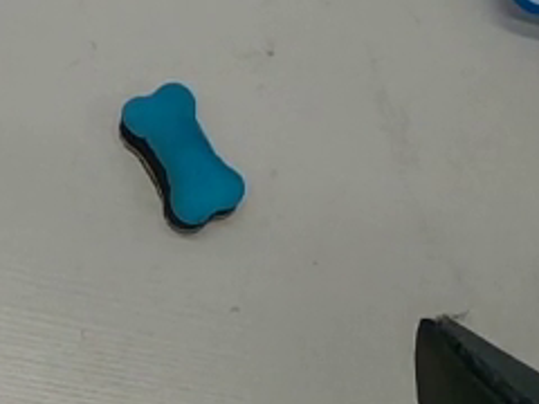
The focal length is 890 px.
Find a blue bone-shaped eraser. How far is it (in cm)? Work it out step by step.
Pixel: (203, 189)
Edges: (147, 95), (215, 217)
Apparent size = √((215 - 147)² + (217 - 95)²) = 140 px
True size ≈ 7.0 cm
Depth = focal length · true size / apparent size = 890 · 7.0 / 140 = 44.5 cm
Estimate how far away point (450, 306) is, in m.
0.454
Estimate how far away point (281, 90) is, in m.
0.475
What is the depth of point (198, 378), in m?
0.421
